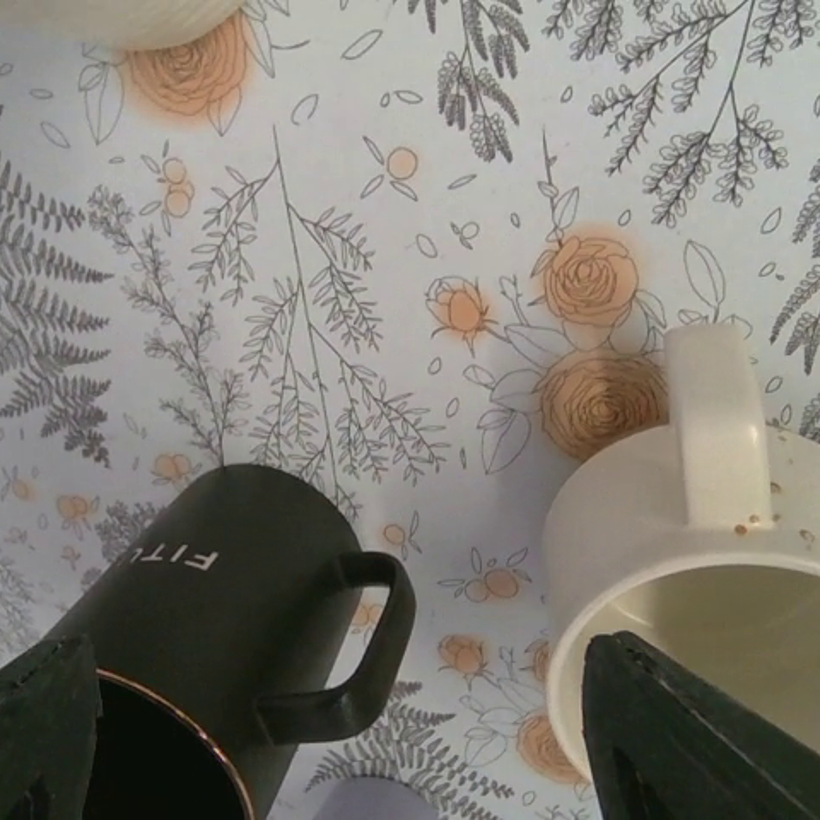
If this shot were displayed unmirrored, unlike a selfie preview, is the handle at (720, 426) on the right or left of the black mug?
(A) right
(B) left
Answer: (A) right
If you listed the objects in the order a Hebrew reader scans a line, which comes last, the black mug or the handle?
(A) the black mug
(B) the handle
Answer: (A) the black mug
